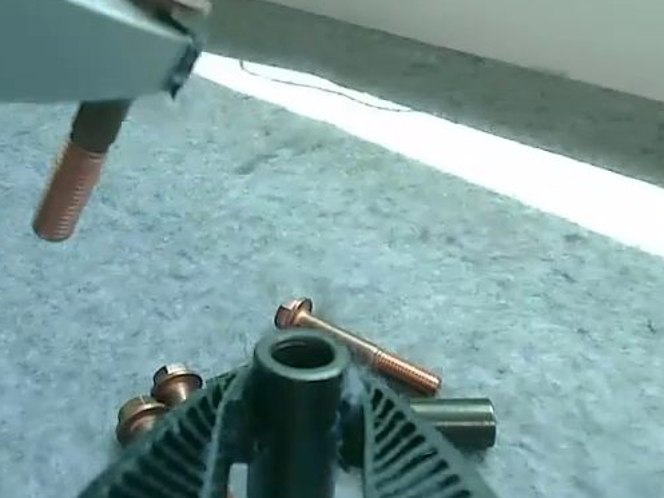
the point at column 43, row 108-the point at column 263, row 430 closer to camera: point at column 263, row 430
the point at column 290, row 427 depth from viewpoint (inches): 4
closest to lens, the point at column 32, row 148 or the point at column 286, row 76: point at column 32, row 148
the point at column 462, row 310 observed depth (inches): 11
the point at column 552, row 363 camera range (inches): 10
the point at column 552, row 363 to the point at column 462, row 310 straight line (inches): 2
